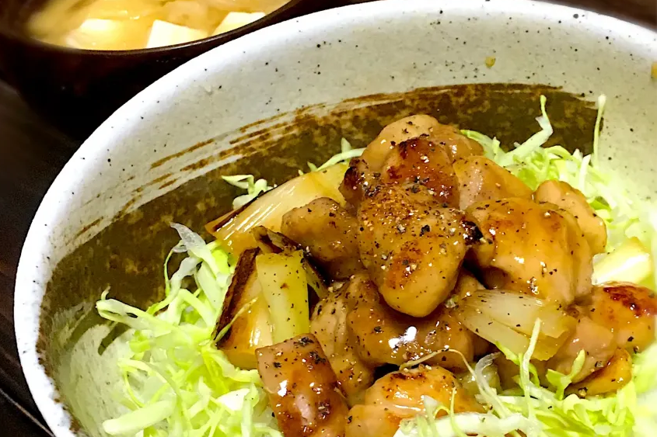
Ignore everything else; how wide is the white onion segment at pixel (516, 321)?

1.6cm

